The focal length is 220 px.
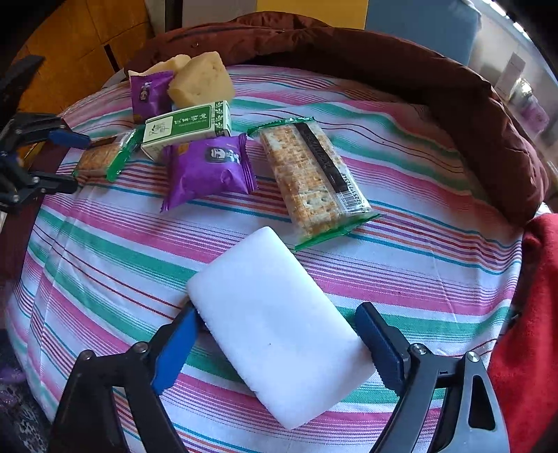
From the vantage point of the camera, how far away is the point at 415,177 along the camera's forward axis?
0.484ft

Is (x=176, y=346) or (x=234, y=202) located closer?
(x=176, y=346)

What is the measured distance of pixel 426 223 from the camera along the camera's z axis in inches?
5.22

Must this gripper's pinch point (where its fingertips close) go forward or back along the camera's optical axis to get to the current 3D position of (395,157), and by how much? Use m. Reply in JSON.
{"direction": "forward", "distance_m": 0.026}

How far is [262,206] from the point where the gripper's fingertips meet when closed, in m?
0.06

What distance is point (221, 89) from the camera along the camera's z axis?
0.532ft

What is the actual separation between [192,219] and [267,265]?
68 mm

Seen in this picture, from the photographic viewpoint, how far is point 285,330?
0.304 feet

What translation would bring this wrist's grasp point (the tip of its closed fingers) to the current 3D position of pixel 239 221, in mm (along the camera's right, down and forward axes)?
(-26, -51, 7)

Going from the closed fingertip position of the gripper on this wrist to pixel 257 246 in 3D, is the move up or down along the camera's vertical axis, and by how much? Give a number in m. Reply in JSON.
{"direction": "up", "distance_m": 0.035}

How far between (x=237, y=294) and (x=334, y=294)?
5.5 centimetres

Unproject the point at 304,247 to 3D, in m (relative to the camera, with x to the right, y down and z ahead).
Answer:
(0.015, 0.002, 0.123)

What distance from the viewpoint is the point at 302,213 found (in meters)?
0.12

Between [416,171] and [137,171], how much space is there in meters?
0.25

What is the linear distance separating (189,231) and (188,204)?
0.02 m

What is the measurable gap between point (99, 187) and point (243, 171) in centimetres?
15.7

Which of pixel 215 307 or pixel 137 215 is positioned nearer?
pixel 215 307

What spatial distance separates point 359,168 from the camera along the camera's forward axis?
0.497 feet

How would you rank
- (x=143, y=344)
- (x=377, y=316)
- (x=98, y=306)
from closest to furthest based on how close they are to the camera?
1. (x=143, y=344)
2. (x=377, y=316)
3. (x=98, y=306)

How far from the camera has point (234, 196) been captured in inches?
5.61

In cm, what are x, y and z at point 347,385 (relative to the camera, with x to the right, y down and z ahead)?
(3.2, 6.6, 8.1)

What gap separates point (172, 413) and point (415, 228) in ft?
0.67

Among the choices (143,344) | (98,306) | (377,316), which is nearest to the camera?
(143,344)

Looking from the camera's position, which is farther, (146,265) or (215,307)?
(146,265)

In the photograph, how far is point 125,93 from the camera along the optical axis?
243 mm

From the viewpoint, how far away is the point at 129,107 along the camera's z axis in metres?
0.21

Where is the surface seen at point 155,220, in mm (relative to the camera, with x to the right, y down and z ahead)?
(-89, -17, 138)
